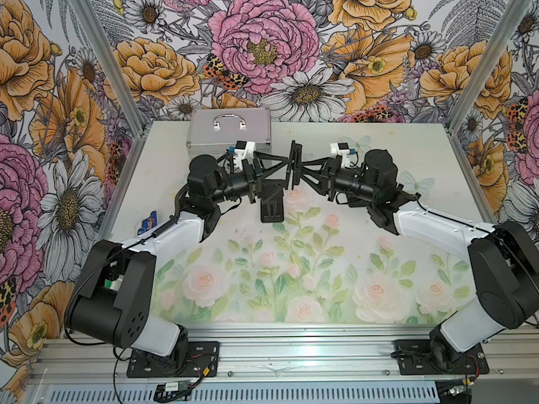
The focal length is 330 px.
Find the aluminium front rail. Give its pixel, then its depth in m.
(112, 361), 0.724 m
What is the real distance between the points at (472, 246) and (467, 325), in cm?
20.6
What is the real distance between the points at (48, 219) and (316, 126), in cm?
88.7
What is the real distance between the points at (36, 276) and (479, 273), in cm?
89.9
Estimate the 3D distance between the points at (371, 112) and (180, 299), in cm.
89.3
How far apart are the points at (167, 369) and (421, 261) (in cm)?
67.9
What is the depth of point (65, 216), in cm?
85.6
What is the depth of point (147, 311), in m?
0.48
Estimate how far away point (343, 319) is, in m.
0.81
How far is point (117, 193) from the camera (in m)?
1.11
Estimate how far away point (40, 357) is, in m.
0.76
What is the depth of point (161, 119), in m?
1.27
